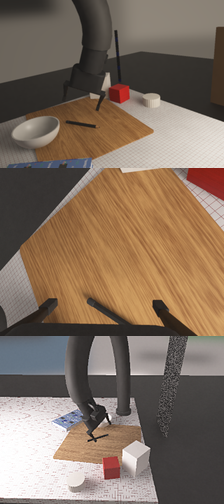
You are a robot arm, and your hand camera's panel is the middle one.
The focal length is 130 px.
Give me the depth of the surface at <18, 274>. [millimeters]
It's roughly 259 millimeters from the lens.
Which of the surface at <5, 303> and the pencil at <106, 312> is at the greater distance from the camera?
The surface at <5, 303> is the more distant one.
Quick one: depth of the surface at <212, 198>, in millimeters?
Somewhere near 143 millimeters.
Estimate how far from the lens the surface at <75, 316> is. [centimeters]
Estimated at 19.9 centimeters.
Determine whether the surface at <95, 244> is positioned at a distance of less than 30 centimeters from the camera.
yep
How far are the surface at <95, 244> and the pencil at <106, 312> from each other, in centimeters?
It comes to 9.2 centimeters.
